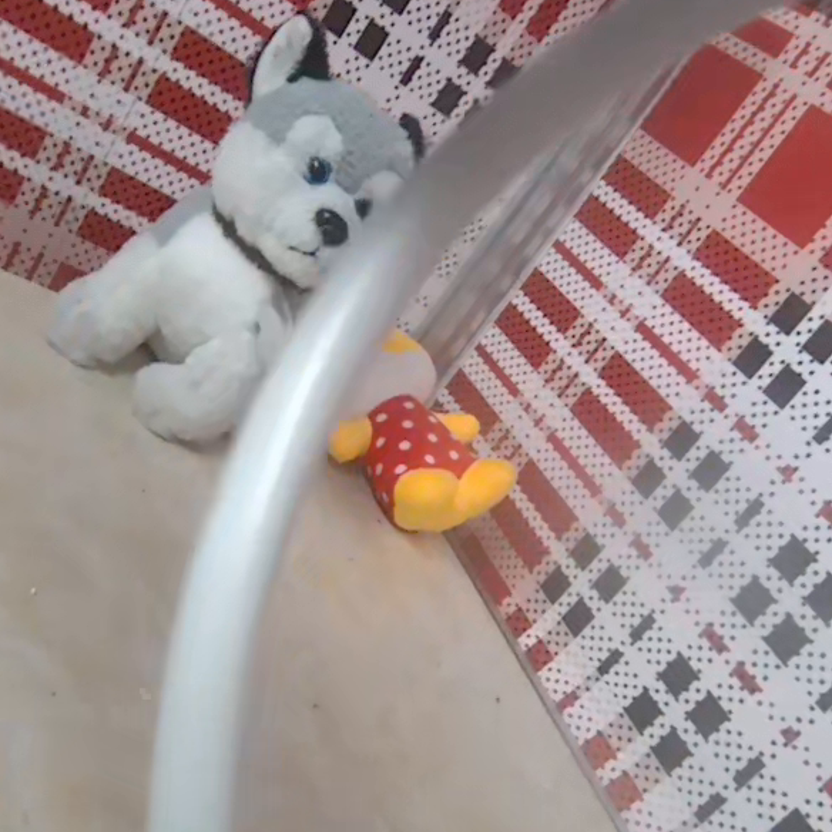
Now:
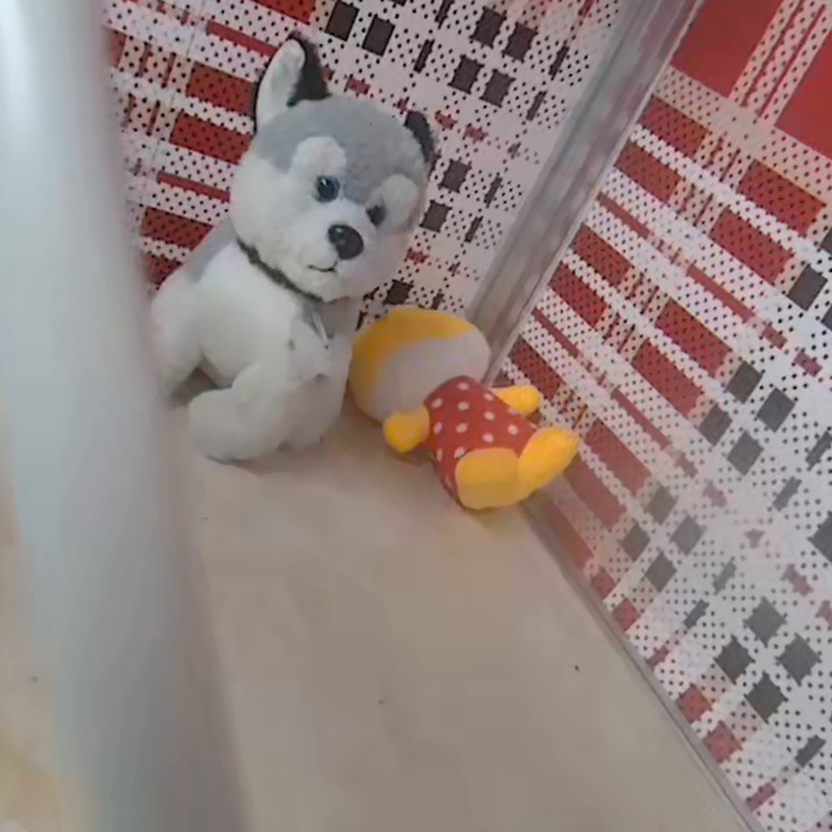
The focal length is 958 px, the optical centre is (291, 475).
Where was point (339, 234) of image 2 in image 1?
[326, 219]
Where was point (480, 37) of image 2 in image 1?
[468, 64]
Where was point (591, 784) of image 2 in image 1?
[509, 815]
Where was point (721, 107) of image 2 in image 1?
[686, 175]
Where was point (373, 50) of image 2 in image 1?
[365, 54]
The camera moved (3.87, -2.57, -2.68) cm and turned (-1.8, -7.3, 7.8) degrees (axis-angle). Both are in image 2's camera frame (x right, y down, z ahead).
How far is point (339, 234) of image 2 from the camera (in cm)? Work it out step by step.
In image 1: (326, 219)
Lens distortion: small, but non-square pixels can throw off triangulation
Depth by eye ≈ 54.4 cm
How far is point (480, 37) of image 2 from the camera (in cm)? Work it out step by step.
In image 1: (468, 64)
Lens distortion: small, but non-square pixels can throw off triangulation
Depth by eye ≈ 71.2 cm
